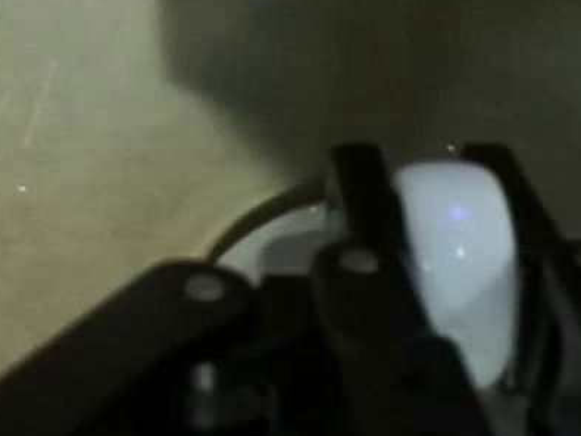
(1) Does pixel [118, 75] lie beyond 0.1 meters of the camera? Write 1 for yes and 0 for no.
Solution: 1
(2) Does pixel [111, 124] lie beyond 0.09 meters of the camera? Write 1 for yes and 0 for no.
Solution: 1
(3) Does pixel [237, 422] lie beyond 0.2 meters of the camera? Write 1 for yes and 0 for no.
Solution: 0
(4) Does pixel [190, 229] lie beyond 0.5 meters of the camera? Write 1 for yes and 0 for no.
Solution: 0
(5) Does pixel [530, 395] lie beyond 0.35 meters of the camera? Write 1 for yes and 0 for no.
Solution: 0
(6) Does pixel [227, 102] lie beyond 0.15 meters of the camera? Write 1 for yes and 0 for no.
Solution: 1
